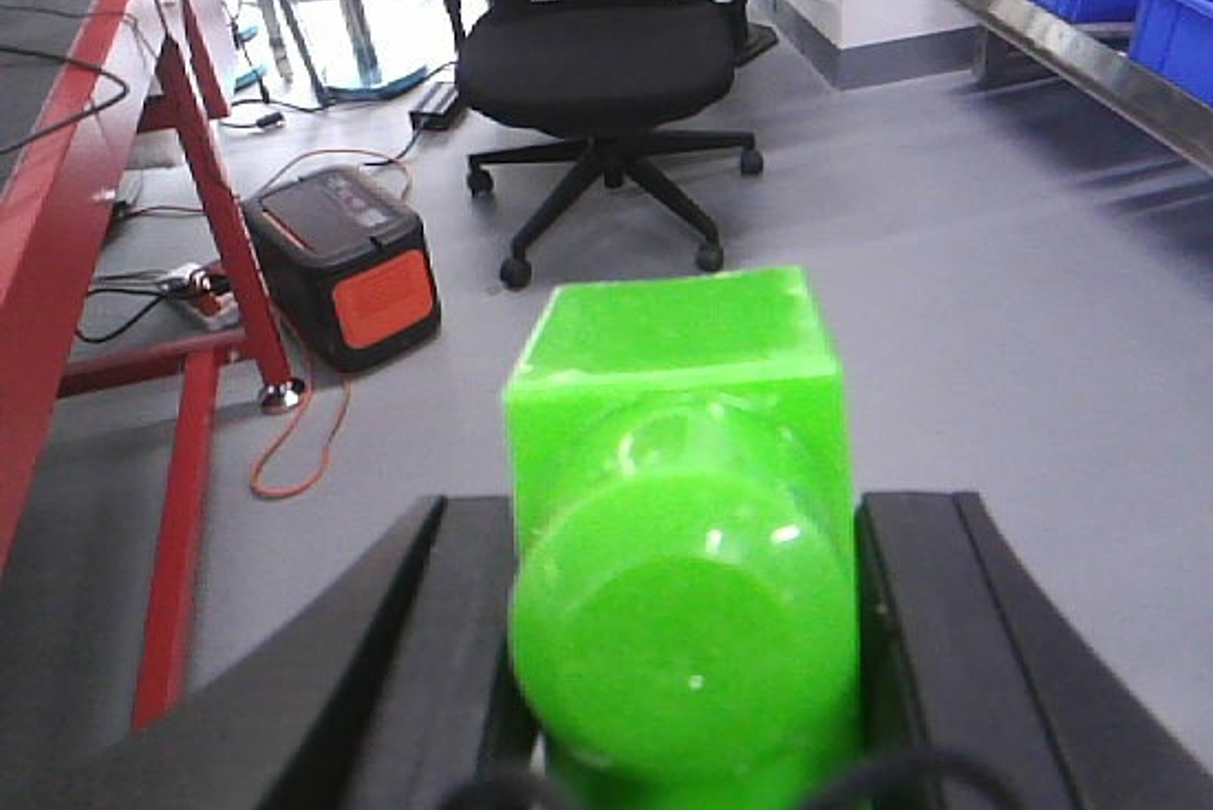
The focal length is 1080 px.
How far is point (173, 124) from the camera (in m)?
1.589
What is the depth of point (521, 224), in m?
2.326
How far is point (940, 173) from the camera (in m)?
2.372
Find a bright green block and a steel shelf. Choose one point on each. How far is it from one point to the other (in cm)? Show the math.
Bright green block: at (671, 405), depth ≈ 10.0 cm
Steel shelf: at (1192, 129), depth ≈ 185.2 cm
Gap across the image ≈ 90.9 cm
Depth gap = 185.2 − 10.0 = 175.2 cm
Distance = √(gap across the image² + depth gap²) = √(90.9² + 175.2²) = 197.4 cm
